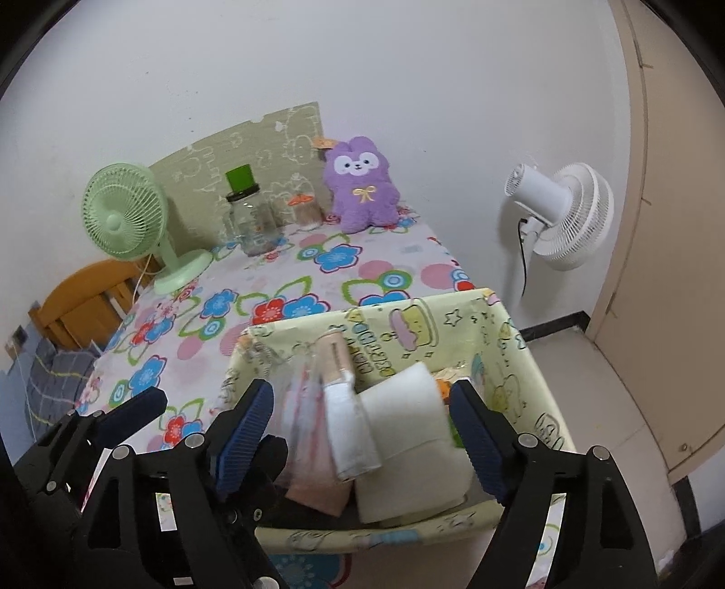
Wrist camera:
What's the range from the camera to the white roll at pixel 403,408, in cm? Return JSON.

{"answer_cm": 14.9}

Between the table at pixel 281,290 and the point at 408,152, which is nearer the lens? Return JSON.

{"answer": "table at pixel 281,290"}

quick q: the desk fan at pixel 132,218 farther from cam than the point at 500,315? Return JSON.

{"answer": true}

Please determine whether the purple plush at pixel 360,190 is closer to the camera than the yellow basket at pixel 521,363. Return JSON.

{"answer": false}

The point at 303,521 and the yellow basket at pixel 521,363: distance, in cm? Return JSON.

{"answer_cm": 16.2}

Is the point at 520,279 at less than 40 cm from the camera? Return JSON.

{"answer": false}

